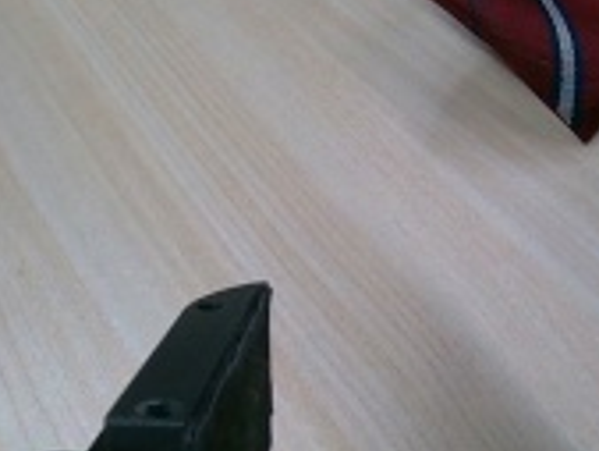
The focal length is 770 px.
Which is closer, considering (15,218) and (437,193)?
(437,193)

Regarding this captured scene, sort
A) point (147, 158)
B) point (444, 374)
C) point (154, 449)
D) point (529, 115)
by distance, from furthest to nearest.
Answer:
point (147, 158) → point (529, 115) → point (444, 374) → point (154, 449)

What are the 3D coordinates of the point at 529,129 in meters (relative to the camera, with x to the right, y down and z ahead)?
(0.054, -0.022, 0.176)

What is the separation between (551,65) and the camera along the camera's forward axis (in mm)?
163

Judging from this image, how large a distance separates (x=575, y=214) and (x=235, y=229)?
3.10 inches

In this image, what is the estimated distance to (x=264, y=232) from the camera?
0.184 meters

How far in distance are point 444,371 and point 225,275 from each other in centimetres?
5.7

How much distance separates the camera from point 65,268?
0.643 feet

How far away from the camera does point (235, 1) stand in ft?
0.723

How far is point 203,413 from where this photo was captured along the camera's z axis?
74 mm

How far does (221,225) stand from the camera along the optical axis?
0.189 meters

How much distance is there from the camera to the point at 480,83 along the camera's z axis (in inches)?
7.32

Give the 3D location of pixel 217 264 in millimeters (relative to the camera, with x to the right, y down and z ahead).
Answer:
(-19, 9, 184)

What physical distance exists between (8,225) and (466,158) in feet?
0.386

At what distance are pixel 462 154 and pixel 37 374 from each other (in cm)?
11.2

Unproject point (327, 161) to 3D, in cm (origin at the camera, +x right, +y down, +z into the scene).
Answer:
(0.7, -1.5, 18.8)

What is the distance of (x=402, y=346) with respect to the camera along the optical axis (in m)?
0.161

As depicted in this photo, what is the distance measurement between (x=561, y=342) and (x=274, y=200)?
7.5 centimetres

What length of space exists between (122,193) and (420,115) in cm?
7.7

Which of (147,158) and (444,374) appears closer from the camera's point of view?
(444,374)

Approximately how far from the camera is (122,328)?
18.4 centimetres

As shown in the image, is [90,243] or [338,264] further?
[90,243]

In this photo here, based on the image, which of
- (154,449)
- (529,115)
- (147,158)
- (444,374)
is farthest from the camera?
(147,158)
